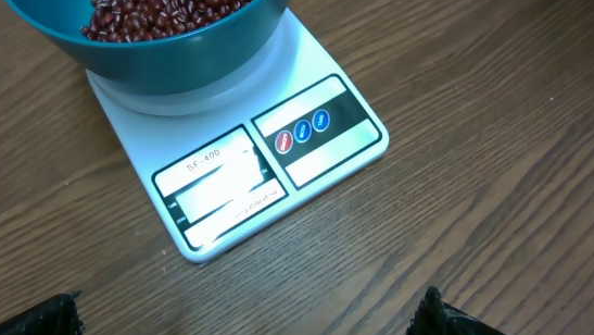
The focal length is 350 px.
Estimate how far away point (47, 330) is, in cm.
8.1
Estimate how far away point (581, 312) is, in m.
0.198
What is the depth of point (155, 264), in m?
0.222
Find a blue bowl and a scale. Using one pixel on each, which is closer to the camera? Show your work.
Blue bowl: pixel (169, 65), depth ≈ 17.2 cm
Scale: pixel (242, 145), depth ≈ 22.6 cm
Compare the depths: 17.2 < 22.6
Closer: blue bowl
